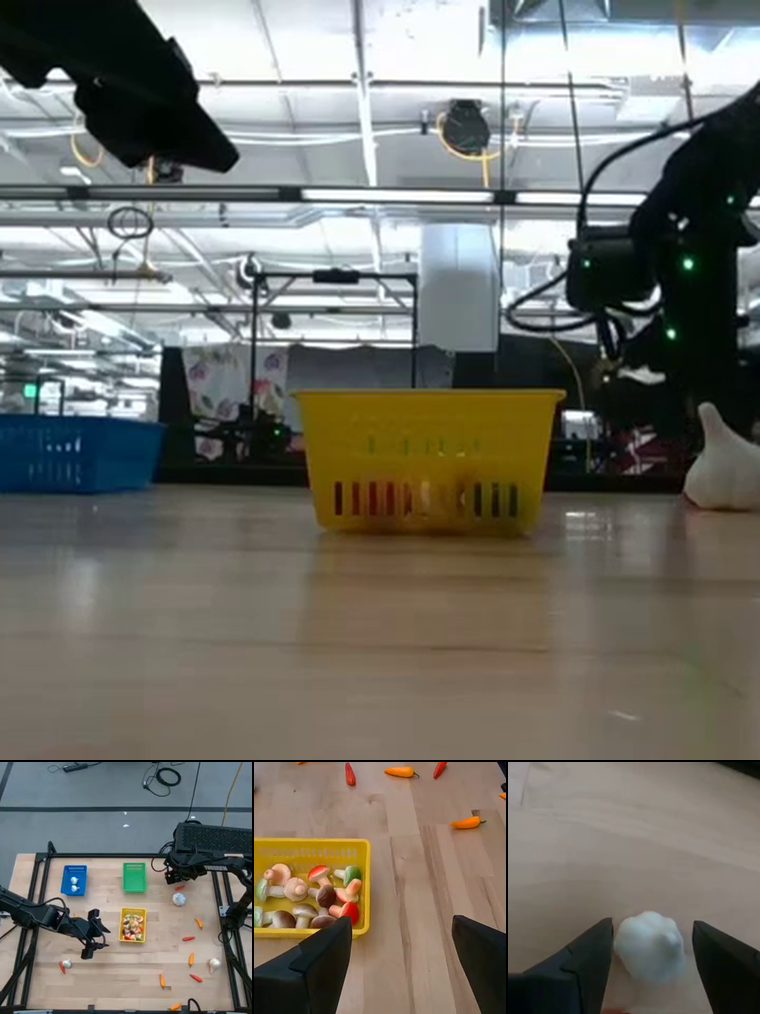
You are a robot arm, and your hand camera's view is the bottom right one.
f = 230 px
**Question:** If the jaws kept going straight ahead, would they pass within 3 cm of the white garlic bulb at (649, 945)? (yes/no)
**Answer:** Yes.

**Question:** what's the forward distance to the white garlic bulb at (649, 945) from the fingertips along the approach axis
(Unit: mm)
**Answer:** In the gripper's forward direction, the gap from the tips to the white garlic bulb at (649, 945) measures 6 mm.

